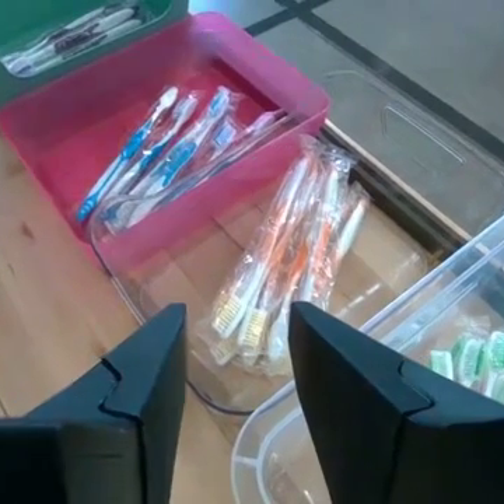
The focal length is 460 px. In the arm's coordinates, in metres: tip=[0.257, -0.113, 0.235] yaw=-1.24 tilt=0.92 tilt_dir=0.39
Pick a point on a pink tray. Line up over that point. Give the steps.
Pink tray: at (69, 125)
Where the gripper would land: (249, 416)
Gap right in the picture ≈ -0.168 m
Gap up in the picture ≈ 0.310 m
Picture right, in the arm's axes = (cos(yaw), sin(yaw)) = (cos(-1.24), sin(-1.24)) = (0.325, -0.946)
Picture up, in the arm's axes = (-sin(yaw), cos(yaw)) = (0.946, 0.325)
Move = gap right · picture right + gap up · picture up = -0.168 · (0.325, -0.946) + 0.310 · (0.946, 0.325) = (0.239, 0.260) m
Target = tip + move = (0.257, -0.113) + (0.239, 0.260) = (0.496, 0.147) m
Distance to move = √(0.239² + 0.260²) = 0.353 m
Lined up before moving (within 0.02 m)? 0.353 ≥ 0.02, so no
